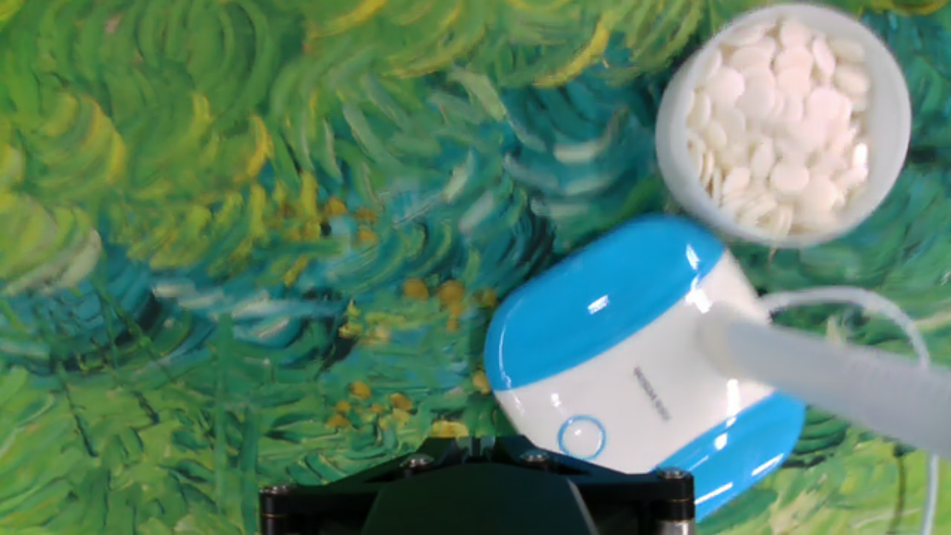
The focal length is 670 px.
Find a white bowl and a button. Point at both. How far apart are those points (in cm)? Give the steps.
White bowl: at (889, 103), depth ≈ 37.3 cm
Button: at (583, 437), depth ≈ 38.1 cm
Gap in the image plane ≈ 25.2 cm
Depth gap = 38.1 − 37.3 = 0.8 cm
Straight-line distance = √(gap in the image plane² + depth gap²) = √(25.2² + 0.8²) = 25.2 cm
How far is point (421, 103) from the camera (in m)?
0.385
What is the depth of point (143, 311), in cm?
37.7
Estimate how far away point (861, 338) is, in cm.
42.1
